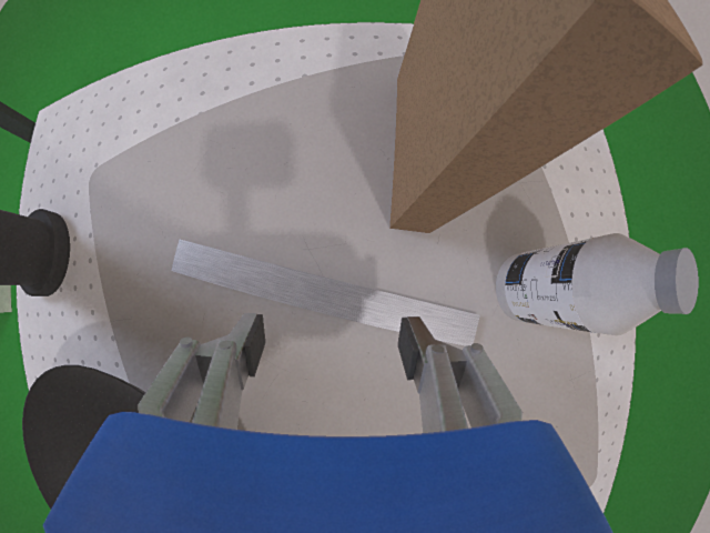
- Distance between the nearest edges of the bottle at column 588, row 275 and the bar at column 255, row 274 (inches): 0.9
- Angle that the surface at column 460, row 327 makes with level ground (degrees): 0
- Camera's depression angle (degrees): 84
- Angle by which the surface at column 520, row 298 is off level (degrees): 90
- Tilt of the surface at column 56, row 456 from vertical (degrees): 42
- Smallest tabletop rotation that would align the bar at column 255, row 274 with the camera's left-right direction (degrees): 14
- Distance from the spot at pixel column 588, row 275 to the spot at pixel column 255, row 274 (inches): 8.3
